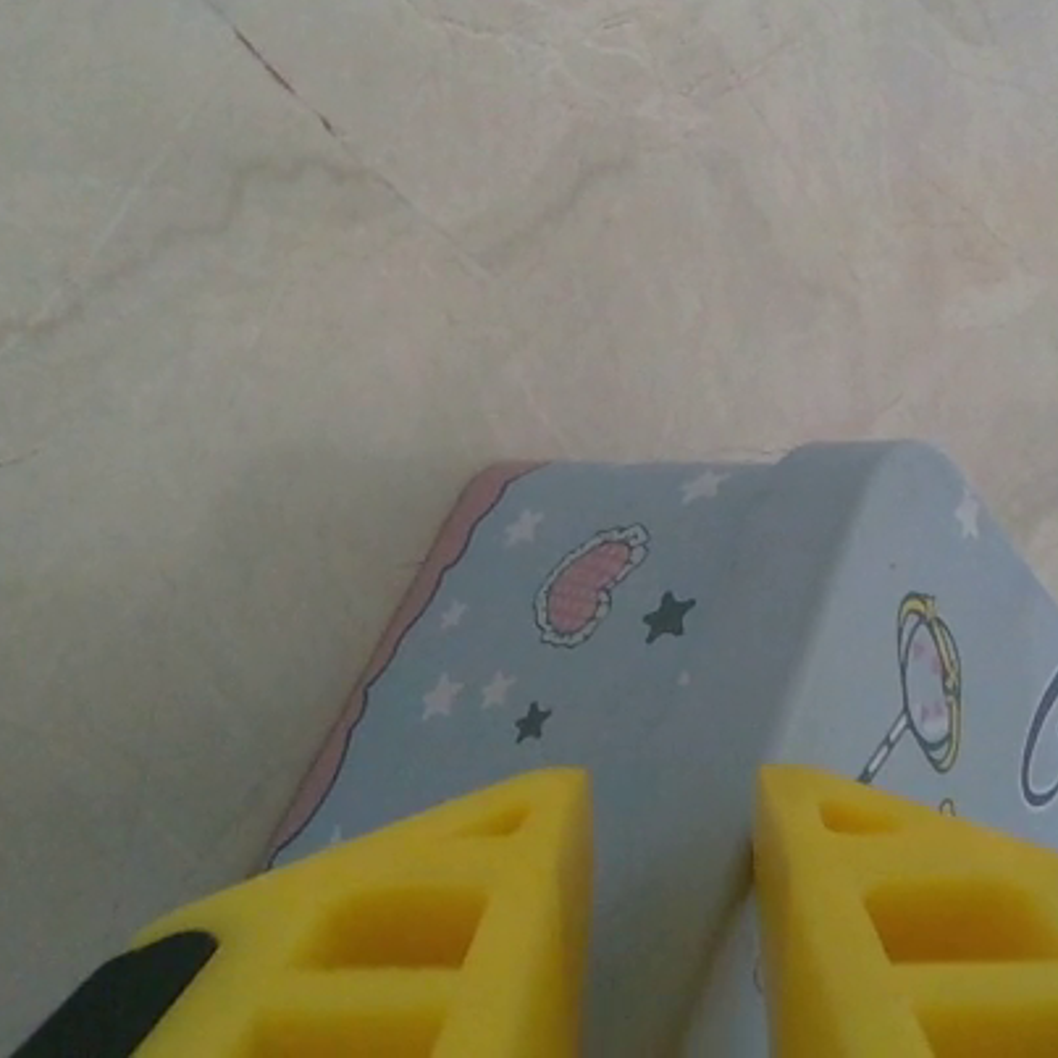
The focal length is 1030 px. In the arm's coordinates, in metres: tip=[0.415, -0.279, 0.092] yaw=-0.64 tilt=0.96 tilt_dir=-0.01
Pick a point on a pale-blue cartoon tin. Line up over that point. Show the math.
Pale-blue cartoon tin: pixel (862, 589)
Going straight down, the gripper lands at: (671, 821)
Error right in the image ~ 0.016 m
Error up in the image ~ 0.020 m
Image right, in the arm's axes = (cos(yaw), sin(yaw)) = (cos(-0.64), sin(-0.64)) = (0.802, -0.597)
Image up, in the arm's axes = (-sin(yaw), cos(yaw)) = (0.597, 0.802)
Move = error right * image right + error up * image up = 0.016 * (0.802, -0.597) + 0.020 * (0.597, 0.802) = (0.025, 0.006) m
New position = tip + move = (0.415, -0.279) + (0.025, 0.006) = (0.440, -0.273) m
Distance to move = sqrt(0.025**2 + 0.006**2) = 0.026 m
Lined up before moving (within 0.02 m)? 0.026 >= 0.02, so no
